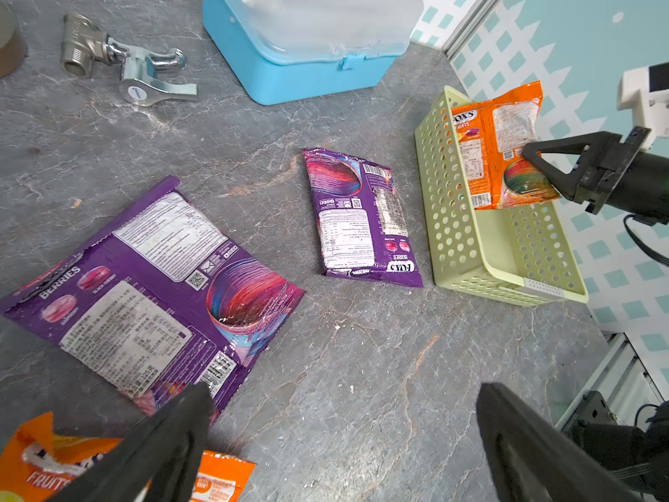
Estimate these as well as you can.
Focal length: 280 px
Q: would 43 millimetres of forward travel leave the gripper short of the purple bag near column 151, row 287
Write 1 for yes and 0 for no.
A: 1
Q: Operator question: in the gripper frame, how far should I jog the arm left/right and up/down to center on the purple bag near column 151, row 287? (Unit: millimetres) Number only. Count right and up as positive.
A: -135, -30
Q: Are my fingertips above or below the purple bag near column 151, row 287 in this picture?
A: below
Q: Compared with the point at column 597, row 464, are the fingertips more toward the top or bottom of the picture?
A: top
